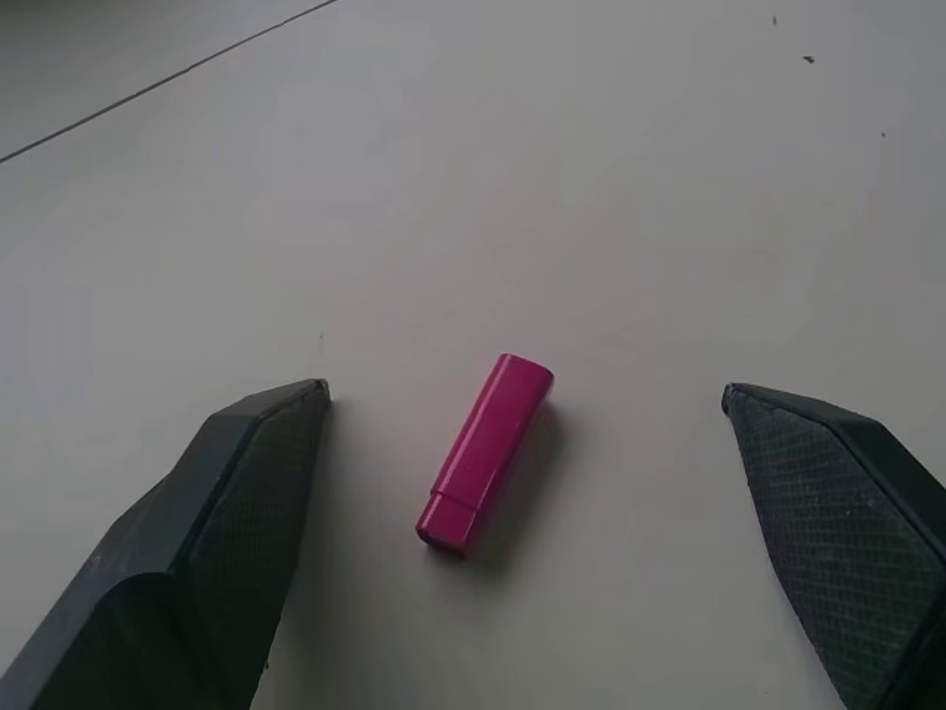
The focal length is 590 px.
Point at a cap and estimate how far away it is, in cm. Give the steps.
Location: (485, 451)
Edge pixels: (436, 546), (529, 361)
Size in the image = √((529 - 436)² + (546 - 361)²) = 207 px
Physical size ≈ 3.2 cm
Distance = focal length × physical size / size in the image = 590 × 3.2 / 207 = 9.1 cm
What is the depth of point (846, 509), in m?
0.068
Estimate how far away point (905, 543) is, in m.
0.060
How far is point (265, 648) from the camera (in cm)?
7.1
